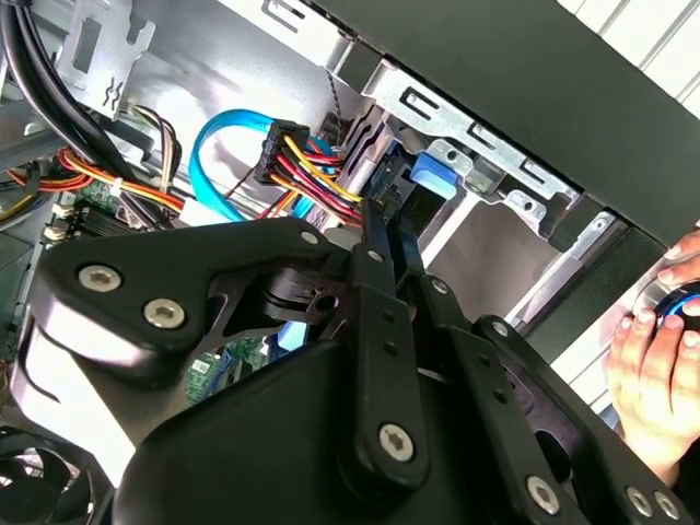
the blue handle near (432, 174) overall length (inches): 0.7
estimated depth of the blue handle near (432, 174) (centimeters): 14.7
